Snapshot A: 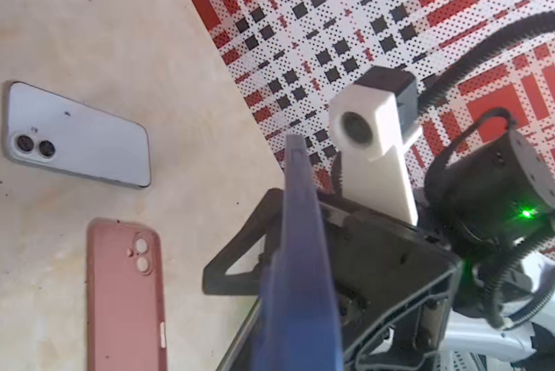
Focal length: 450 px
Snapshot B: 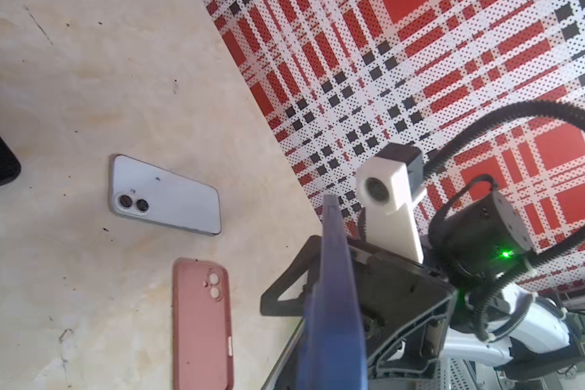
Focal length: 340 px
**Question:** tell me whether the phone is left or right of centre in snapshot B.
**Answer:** left

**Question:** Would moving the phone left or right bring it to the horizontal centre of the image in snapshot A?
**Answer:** right

